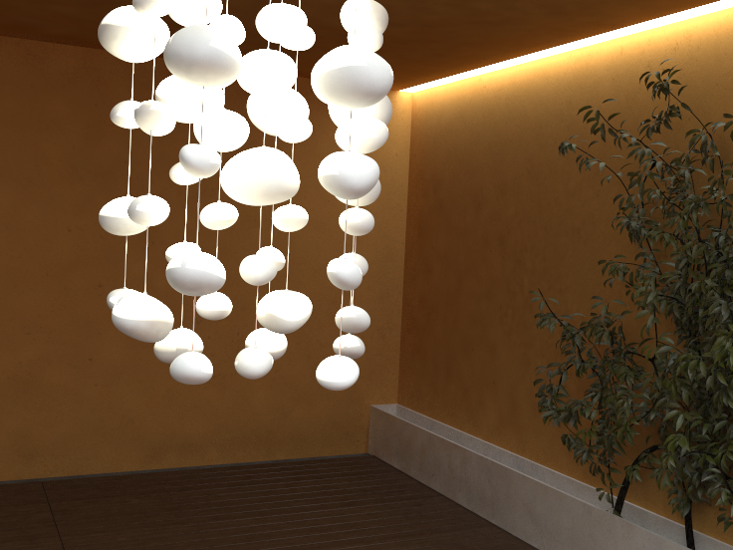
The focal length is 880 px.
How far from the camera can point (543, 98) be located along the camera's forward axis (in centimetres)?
562

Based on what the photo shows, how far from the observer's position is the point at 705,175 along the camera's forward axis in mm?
4339

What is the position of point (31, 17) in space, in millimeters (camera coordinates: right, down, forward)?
(-2004, -1545, 5427)

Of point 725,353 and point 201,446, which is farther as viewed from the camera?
point 201,446

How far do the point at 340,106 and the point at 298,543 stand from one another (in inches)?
154

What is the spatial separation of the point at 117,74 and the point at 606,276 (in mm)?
3693

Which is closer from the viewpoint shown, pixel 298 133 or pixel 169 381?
pixel 298 133

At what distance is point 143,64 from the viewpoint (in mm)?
6419

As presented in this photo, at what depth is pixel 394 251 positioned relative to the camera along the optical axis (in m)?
7.33

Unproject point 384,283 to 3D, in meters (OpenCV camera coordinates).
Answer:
(0.15, 0.07, 7.31)

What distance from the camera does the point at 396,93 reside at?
7249mm

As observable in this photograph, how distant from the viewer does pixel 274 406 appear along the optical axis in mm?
6979

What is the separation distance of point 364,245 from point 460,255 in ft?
3.26

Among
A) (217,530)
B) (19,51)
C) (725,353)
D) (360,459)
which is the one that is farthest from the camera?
(360,459)

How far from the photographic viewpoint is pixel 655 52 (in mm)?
4686

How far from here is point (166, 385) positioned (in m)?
6.62

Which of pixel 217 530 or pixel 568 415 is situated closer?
pixel 568 415

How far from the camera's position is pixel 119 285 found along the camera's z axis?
6.44 meters

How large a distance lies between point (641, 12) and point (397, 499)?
3496 mm

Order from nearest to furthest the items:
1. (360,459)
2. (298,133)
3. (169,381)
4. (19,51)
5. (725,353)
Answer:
(298,133), (725,353), (19,51), (169,381), (360,459)

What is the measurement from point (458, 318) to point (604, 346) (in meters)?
1.66

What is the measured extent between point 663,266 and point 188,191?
3.56 m

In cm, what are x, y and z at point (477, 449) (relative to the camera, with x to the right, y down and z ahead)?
(79, 123, 621)
